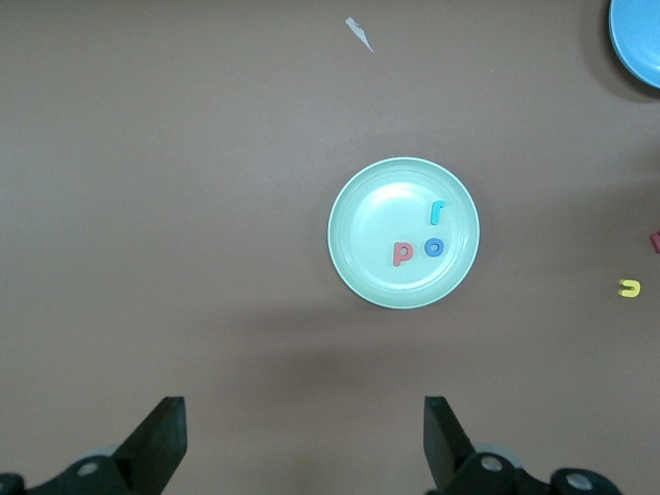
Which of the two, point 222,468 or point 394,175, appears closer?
point 394,175

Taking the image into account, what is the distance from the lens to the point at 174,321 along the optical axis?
56.7 cm

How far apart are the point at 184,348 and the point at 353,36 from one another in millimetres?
485

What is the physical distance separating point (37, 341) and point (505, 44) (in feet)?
2.51

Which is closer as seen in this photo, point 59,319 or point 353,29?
point 353,29

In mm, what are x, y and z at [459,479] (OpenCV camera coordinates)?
(32, 58, 99)

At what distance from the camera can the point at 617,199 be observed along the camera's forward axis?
54.2 cm

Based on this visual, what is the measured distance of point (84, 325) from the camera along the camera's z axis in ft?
1.87

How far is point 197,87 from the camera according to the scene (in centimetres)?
54.2

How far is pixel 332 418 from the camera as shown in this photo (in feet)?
1.88

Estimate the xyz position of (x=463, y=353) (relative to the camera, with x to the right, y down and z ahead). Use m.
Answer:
(0.187, 0.149, 0.562)

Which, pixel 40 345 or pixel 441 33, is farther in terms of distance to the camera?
pixel 40 345

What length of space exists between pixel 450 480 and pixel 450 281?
448 millimetres

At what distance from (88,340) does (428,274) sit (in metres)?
0.49

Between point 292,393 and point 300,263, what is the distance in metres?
0.19

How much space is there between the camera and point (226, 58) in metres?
0.54

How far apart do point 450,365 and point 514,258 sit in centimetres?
17.2

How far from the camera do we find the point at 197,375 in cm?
57.2

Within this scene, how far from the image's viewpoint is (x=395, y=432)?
572mm

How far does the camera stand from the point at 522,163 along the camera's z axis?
541mm

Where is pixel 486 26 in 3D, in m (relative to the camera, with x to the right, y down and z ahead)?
(0.205, -0.290, 0.528)
